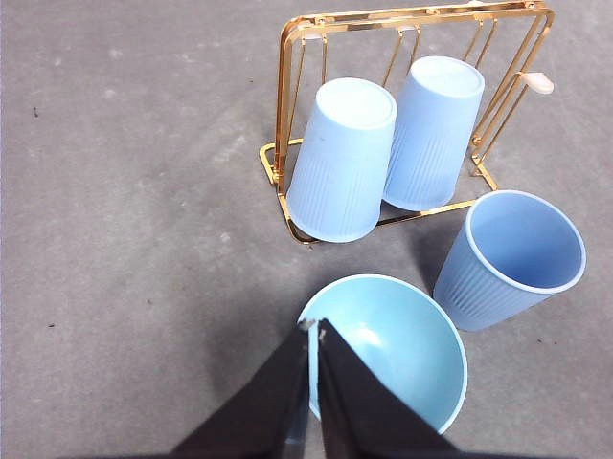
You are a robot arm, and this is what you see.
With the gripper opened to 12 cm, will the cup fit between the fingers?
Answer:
yes
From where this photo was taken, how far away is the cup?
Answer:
31.4 cm
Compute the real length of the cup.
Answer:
11.6 cm
